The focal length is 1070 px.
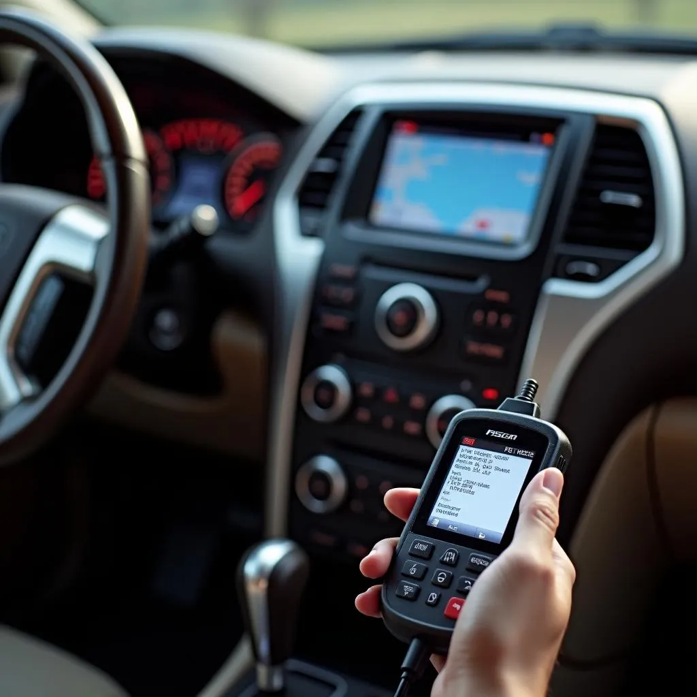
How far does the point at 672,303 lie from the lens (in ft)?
3.75

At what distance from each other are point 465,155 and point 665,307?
0.32m

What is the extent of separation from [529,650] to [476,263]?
2.13ft

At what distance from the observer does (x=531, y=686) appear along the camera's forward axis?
2.15 ft

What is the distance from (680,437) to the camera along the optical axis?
47.4 inches

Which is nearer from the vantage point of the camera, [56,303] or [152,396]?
[56,303]

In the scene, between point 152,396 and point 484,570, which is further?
point 152,396

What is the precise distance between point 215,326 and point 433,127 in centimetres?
44

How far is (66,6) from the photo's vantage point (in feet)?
6.17

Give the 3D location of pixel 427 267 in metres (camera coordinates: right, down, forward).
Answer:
(0.09, -0.10, 1.28)

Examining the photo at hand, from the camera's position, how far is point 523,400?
0.82m

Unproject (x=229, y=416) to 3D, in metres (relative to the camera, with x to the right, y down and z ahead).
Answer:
(-0.18, 0.10, 1.63)

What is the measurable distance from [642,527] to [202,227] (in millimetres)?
664

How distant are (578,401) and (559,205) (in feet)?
0.73

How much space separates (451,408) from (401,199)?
28cm

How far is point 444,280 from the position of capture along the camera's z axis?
126 cm

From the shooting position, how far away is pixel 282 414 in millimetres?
1374

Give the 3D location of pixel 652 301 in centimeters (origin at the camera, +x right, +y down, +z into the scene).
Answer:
(32, -5, 115)

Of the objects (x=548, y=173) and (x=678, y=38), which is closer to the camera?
(x=548, y=173)

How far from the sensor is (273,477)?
1401 mm

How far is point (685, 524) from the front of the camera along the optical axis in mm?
1295

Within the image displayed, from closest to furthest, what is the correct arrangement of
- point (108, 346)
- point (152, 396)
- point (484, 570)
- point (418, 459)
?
1. point (484, 570)
2. point (108, 346)
3. point (418, 459)
4. point (152, 396)

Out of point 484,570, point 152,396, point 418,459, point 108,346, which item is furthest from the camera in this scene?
point 152,396
